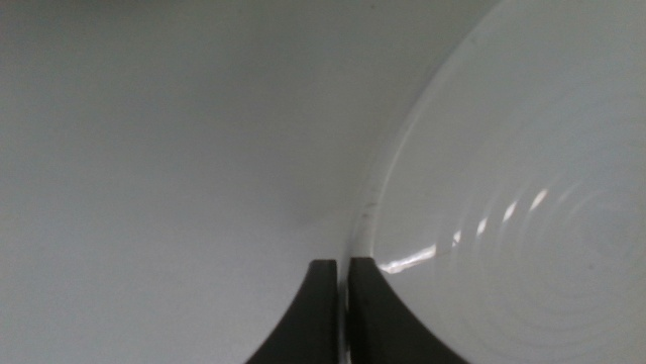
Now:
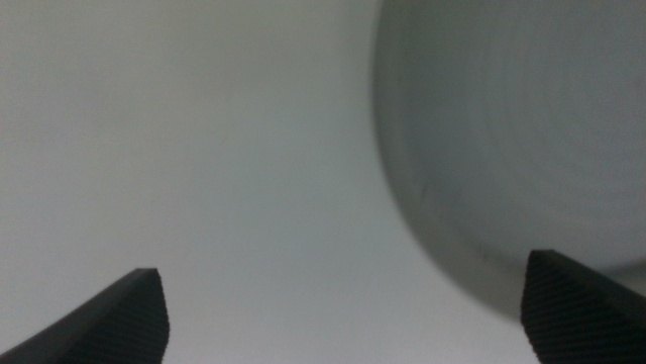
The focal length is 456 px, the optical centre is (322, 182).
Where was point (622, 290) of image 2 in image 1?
on the gripper
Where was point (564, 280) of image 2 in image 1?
on the gripper
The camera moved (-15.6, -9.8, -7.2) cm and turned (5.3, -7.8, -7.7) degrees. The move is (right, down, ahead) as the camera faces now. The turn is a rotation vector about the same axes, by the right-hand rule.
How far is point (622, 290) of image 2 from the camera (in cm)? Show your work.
Match in image 1: it moves with the camera, so can't triangulate
Depth by eye ≈ 9.2 cm
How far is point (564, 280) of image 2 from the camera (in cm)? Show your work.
Match in image 1: it moves with the camera, so can't triangulate
Depth by eye ≈ 9.9 cm
